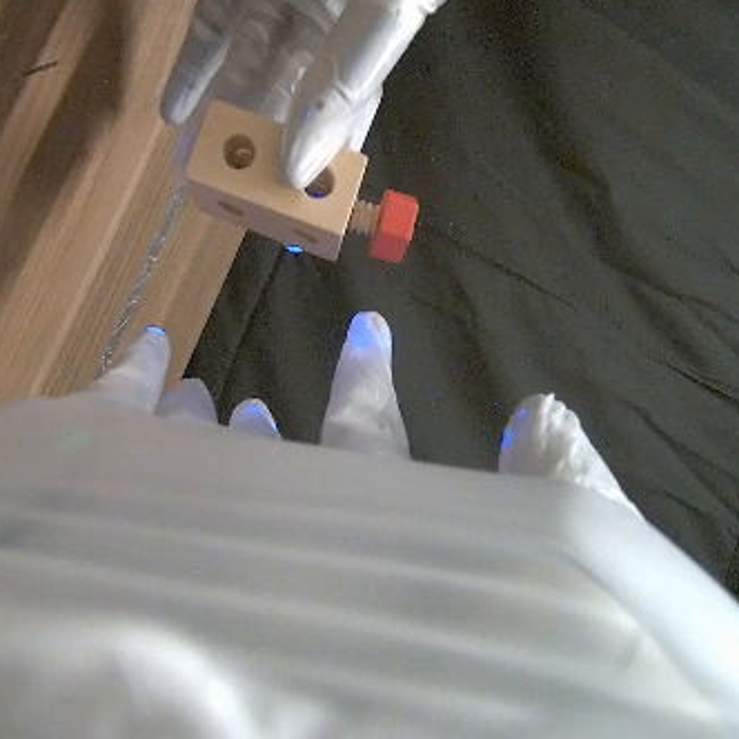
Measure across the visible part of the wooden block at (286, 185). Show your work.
Real size ≈ 6.0 cm
Opposite edges: (193, 150), (350, 209)
Size in pixels = √((350 − 193)² + (209 − 150)²) = 168 px
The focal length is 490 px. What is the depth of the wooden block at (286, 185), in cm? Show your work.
Depth = focal length × real size ÷ size in pixels = 490 × 6.0 ÷ 168 = 17.5 cm
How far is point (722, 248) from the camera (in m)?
0.728
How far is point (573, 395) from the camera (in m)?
0.694
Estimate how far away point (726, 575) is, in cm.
69.0
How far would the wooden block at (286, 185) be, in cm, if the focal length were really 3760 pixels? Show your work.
Depth = focal length × real size ÷ size in pixels = 3760 × 6.0 ÷ 168 = 134.3 cm
